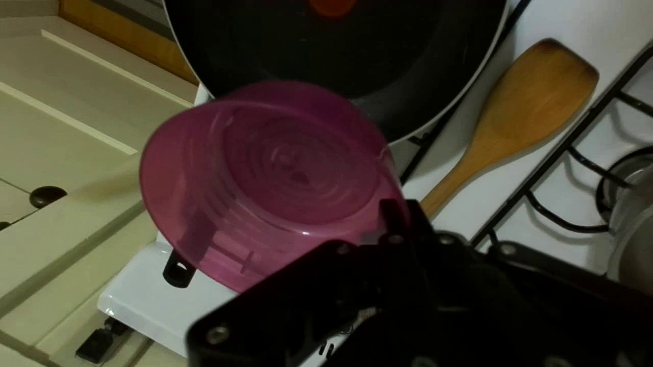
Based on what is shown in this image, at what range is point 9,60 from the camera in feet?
3.588

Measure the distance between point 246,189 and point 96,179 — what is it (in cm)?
55.1

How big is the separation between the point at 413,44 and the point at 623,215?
216 millimetres

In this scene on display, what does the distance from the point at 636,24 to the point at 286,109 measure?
0.327 m

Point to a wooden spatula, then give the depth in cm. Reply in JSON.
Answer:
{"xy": [535, 96], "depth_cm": 32.5}

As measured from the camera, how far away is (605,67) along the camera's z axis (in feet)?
1.046

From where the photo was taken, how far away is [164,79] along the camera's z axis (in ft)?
4.551

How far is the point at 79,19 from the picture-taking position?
1450mm

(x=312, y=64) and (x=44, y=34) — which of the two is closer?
(x=312, y=64)

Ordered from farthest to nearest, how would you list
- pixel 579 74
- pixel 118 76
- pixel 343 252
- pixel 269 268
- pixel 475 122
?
pixel 118 76, pixel 475 122, pixel 579 74, pixel 269 268, pixel 343 252

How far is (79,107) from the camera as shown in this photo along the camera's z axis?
104.3 cm

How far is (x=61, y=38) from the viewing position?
1.309 m

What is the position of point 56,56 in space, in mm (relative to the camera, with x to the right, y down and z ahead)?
(-888, -420, 1221)

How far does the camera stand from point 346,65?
334 mm

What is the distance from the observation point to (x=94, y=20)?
56.59 inches

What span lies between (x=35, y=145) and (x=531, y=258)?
1.049 meters

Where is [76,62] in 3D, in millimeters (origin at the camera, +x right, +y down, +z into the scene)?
(-838, -405, 1241)

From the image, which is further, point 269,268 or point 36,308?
point 36,308
